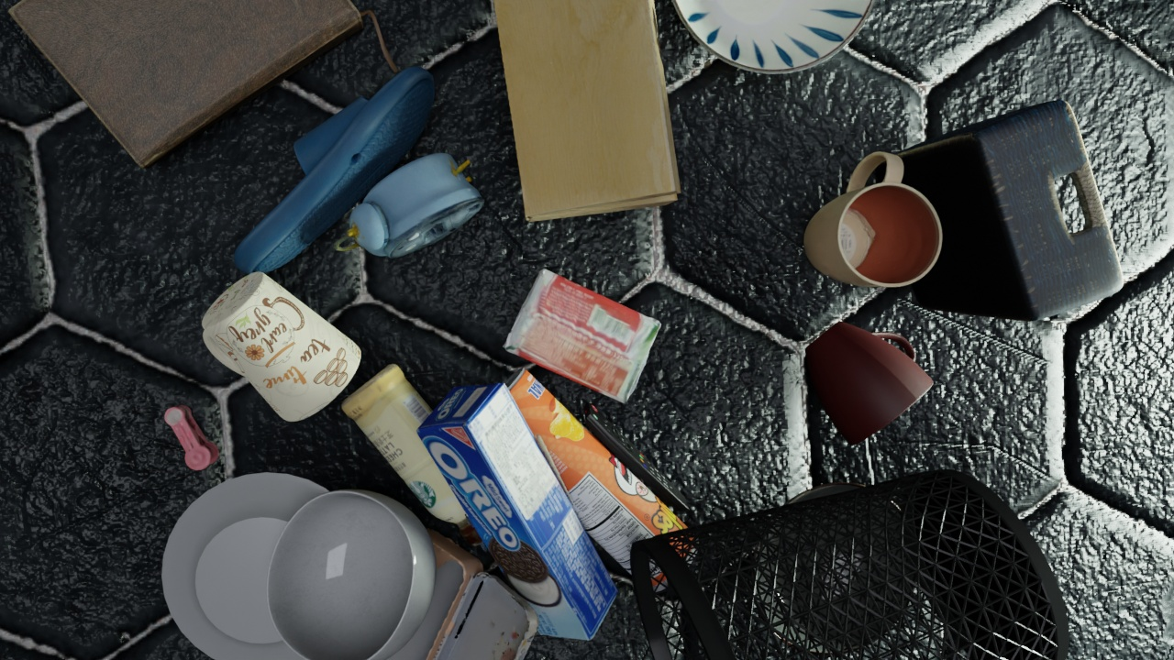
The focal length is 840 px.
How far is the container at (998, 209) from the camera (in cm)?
66.5
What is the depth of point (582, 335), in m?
0.695
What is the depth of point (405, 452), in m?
0.668
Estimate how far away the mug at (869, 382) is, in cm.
72.8
